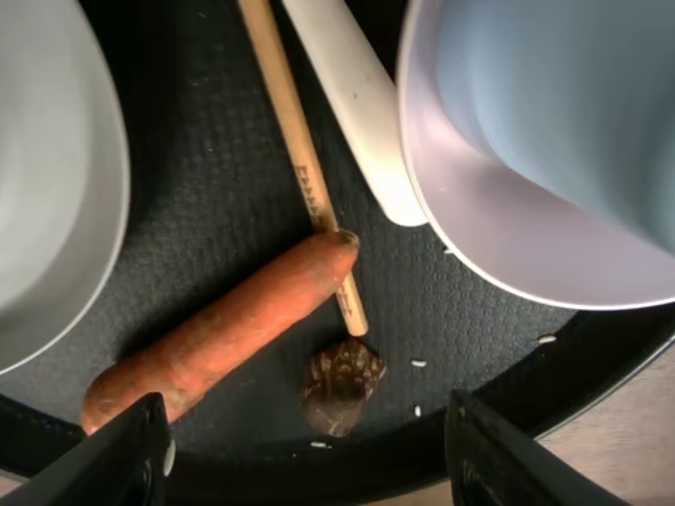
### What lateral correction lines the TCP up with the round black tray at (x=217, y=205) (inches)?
left 1.2 inches

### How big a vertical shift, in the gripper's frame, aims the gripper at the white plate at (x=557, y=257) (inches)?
up 0.7 inches

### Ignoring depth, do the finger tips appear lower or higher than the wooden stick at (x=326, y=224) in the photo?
lower

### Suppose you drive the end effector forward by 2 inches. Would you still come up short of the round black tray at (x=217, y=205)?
yes

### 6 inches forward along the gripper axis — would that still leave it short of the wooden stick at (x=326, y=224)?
no

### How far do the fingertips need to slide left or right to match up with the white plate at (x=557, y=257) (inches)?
right 2.7 inches

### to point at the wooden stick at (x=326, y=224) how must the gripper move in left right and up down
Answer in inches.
right 0.2 inches / up 0.5 inches

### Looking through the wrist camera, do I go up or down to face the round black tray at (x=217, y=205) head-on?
up

